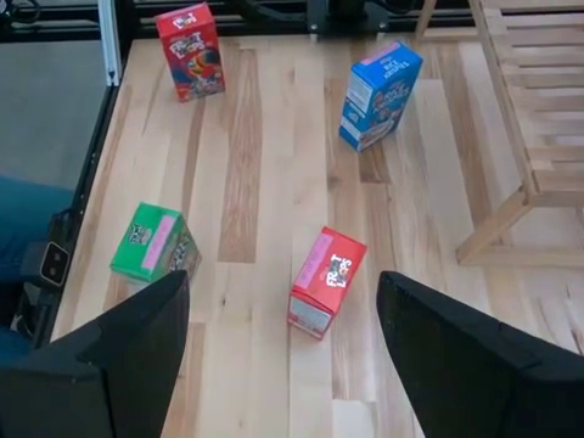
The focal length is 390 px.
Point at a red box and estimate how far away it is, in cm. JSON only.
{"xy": [186, 24], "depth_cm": 50.3}
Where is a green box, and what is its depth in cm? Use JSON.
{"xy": [156, 250], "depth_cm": 36.4}
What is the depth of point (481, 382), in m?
0.065
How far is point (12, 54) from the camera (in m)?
2.028
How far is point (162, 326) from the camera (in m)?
0.081
